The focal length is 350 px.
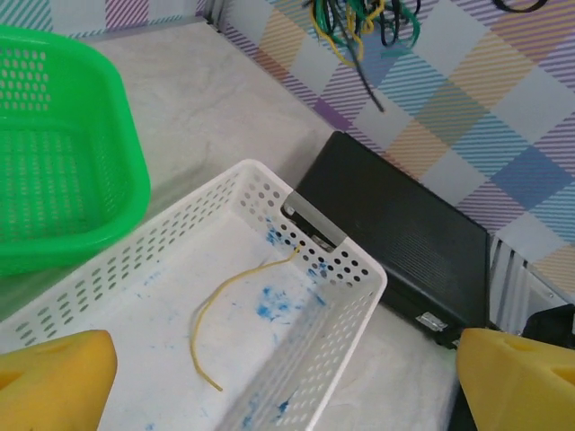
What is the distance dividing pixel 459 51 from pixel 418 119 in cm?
12.7

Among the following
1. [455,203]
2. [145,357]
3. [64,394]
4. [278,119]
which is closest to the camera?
[64,394]

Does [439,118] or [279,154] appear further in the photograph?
[439,118]

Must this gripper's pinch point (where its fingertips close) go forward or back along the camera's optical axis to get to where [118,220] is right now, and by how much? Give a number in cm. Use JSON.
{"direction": "forward", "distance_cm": 19.7}

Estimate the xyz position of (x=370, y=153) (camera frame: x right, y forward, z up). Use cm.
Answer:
(13.5, 54.1, 9.8)

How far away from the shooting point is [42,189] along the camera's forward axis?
1.218 feet

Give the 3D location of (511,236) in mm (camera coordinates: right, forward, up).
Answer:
(432, 659, -38)

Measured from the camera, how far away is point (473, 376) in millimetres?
87

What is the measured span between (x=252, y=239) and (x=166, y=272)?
0.374 feet

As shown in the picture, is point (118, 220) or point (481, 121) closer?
point (118, 220)

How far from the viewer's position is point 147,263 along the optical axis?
1.188 feet

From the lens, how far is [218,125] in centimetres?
54.2

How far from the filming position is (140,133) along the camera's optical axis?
473 mm

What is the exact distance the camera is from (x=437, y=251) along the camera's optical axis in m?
0.471

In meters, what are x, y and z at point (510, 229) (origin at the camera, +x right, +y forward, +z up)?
(0.426, 0.653, -0.024)

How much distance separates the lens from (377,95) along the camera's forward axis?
667 mm

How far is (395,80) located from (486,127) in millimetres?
176

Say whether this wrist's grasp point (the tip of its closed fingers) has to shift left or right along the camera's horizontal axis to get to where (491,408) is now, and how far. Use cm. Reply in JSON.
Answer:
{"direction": "right", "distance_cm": 4.7}

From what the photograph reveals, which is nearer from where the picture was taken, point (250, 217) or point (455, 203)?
point (250, 217)

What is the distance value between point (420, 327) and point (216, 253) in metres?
0.278

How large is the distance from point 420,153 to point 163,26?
0.538 m

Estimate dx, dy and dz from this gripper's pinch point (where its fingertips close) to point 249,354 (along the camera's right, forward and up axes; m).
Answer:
(-0.035, 0.267, -0.106)

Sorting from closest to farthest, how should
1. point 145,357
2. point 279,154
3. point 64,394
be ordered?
1. point 64,394
2. point 145,357
3. point 279,154

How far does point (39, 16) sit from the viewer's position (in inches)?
19.35

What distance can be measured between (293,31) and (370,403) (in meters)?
0.654

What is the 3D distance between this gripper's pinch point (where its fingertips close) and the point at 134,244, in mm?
251

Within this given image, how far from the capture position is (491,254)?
63.4 centimetres
